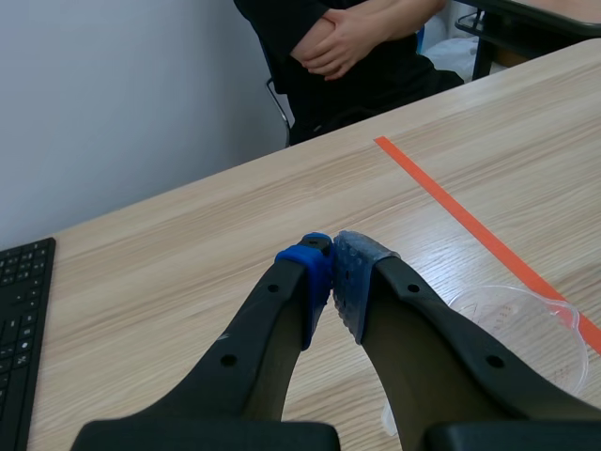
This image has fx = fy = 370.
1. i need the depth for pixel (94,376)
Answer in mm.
385 millimetres
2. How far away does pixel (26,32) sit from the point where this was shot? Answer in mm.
558 millimetres
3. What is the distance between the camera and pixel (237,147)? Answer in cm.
108.1 centimetres
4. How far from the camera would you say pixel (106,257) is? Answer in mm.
507 millimetres
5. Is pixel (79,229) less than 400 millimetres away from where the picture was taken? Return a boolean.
false
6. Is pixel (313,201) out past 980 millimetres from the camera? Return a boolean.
false
